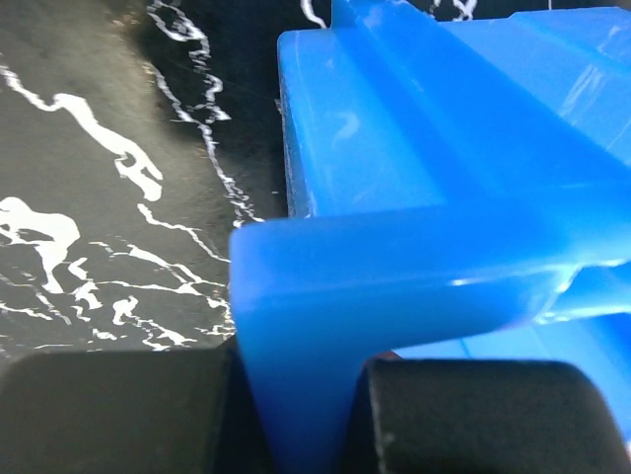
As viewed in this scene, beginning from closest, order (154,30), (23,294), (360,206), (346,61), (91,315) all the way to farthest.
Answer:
(360,206) → (346,61) → (154,30) → (23,294) → (91,315)

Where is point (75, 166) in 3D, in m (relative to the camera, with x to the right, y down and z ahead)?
(-0.096, -0.029, 0.151)

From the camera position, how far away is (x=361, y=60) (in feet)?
0.339

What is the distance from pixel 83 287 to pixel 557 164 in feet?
0.676

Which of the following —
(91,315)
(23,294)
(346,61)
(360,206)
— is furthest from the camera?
(91,315)

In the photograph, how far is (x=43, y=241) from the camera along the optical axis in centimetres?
16.9

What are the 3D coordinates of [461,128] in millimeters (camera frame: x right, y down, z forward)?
(27, -21, 71)

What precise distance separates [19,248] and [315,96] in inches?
6.13

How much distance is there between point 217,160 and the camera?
16.6 centimetres

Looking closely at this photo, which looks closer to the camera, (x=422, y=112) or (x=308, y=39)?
(x=422, y=112)

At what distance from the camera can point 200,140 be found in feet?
0.520

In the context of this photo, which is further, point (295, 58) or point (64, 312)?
point (64, 312)

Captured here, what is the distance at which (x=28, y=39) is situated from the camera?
0.122 metres

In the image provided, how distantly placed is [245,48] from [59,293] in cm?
14.9

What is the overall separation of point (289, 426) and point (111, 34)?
0.439 feet

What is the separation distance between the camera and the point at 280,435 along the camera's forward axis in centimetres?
6.4

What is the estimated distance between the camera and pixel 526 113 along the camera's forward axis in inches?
2.89

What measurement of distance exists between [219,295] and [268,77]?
0.410 ft

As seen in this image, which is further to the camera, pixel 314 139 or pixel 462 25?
pixel 462 25

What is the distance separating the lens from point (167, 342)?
9.27 inches

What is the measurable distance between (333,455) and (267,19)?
13.7 cm

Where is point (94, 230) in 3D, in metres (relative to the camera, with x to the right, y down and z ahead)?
(-0.101, -0.005, 0.172)

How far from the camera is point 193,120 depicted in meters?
0.152
